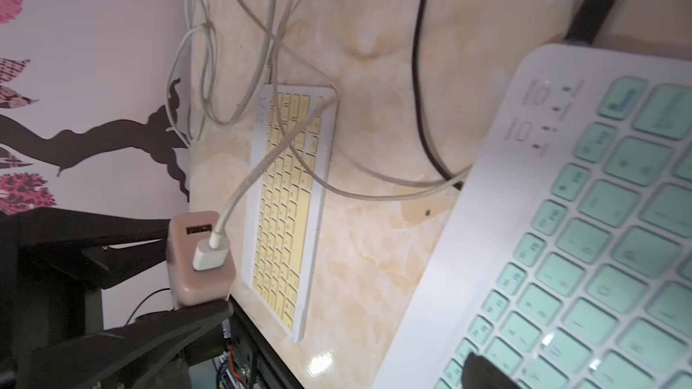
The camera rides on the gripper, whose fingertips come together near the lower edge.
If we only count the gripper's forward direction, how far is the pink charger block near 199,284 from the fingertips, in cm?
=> 4.6
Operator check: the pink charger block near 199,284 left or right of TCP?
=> left
